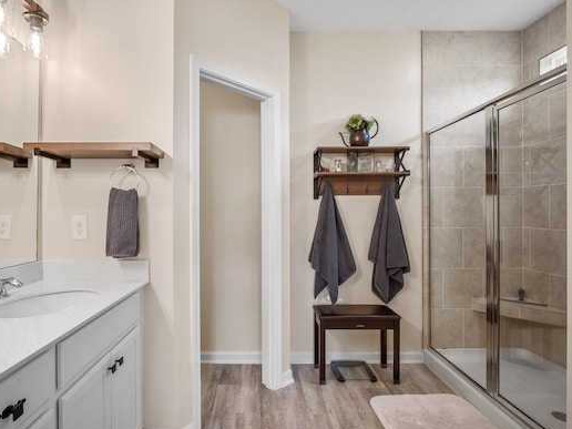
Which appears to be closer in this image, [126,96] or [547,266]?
[126,96]

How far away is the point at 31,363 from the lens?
32.8 inches

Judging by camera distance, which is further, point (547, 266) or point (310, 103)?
point (310, 103)

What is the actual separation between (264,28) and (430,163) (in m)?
1.72

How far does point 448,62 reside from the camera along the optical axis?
114 inches

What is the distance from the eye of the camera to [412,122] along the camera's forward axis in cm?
290

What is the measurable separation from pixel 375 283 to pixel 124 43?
7.90 feet

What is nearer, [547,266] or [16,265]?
[16,265]

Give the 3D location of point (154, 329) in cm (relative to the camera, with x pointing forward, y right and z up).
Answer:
(166, -70, -61)

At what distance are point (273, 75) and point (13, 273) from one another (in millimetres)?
1950

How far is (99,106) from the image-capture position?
1656mm

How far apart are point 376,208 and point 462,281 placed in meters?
0.85

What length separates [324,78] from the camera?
9.28 ft

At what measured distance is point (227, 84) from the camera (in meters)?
2.05

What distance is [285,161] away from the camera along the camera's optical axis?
239cm

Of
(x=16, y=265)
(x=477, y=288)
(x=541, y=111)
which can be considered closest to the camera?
(x=16, y=265)

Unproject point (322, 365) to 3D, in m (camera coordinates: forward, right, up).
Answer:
(2.41, 0.26, -1.11)

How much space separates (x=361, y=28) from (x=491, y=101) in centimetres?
125

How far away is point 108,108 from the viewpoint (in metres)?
1.66

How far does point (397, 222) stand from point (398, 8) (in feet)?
5.40

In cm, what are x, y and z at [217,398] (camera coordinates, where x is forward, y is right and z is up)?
(216, -47, -126)

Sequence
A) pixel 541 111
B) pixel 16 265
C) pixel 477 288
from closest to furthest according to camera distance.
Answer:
pixel 16 265 → pixel 541 111 → pixel 477 288

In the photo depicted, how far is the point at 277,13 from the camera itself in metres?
2.38
